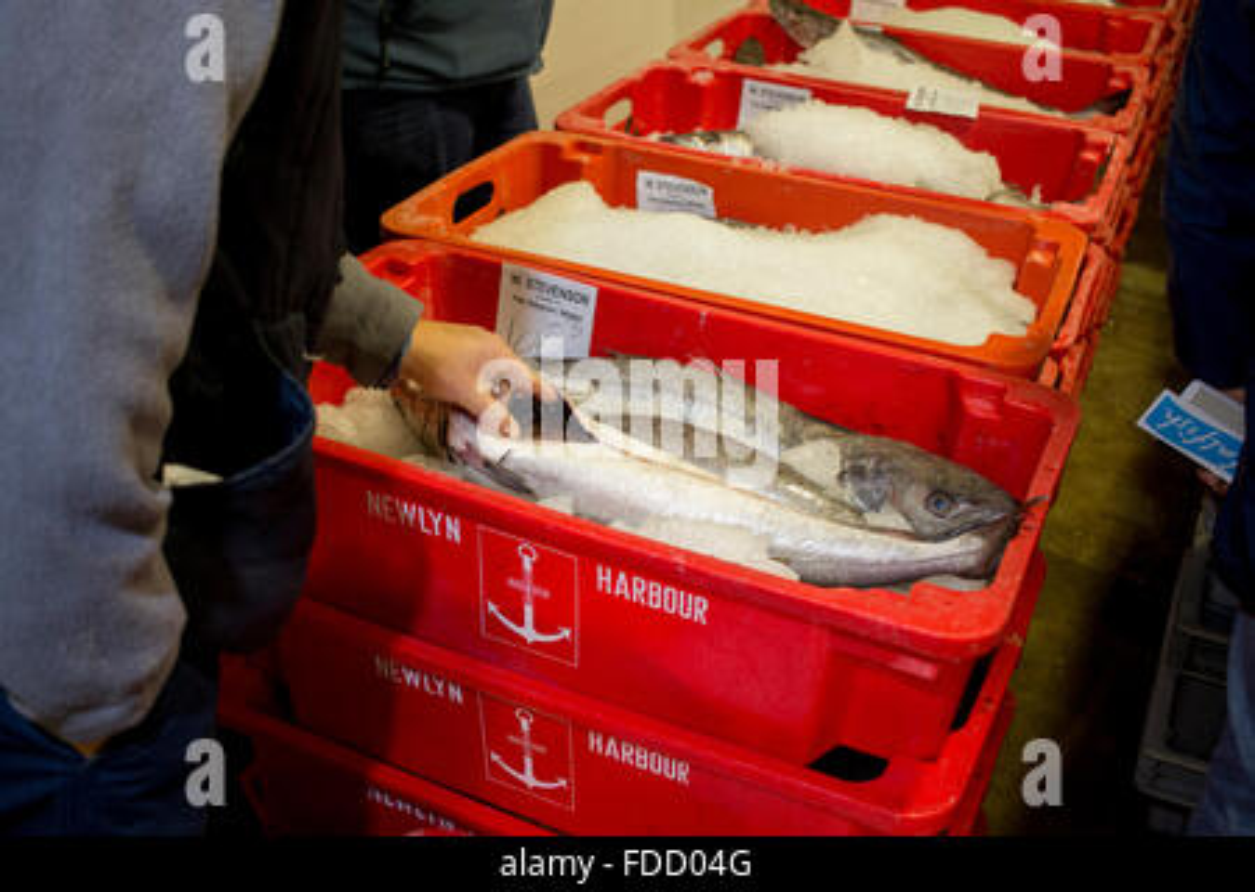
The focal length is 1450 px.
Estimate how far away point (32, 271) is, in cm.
103.6
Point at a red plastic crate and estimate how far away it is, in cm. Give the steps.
Pixel: (732, 611)
Edge pixels: (319, 505), (1027, 572)
Size in pixels = sqrt((1027 - 319)^2 + (572 - 505)^2) = 711 px
Physical size: about 70.9 cm
Depth = focal length * physical size / size in pixels = 1450 * 70.9 / 711 = 144.6 cm
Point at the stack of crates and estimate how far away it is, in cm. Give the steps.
Pixel: (1186, 687)
Edge pixels: (1167, 832), (1214, 500)
Size in pixels = sqrt((1214 - 1167)^2 + (832 - 500)^2) = 335 px
Physical size: about 46.4 cm
Depth = focal length * physical size / size in pixels = 1450 * 46.4 / 335 = 200.8 cm
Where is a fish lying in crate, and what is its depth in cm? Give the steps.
Pixel: (712, 475)
Edge pixels: (322, 408), (1013, 531)
Size in pixels = sqrt((1013 - 322)^2 + (531 - 408)^2) = 702 px
Physical size: about 76.1 cm
Depth = focal length * physical size / size in pixels = 1450 * 76.1 / 702 = 157.2 cm
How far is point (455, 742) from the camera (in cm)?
158.6
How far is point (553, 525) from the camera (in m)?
1.382
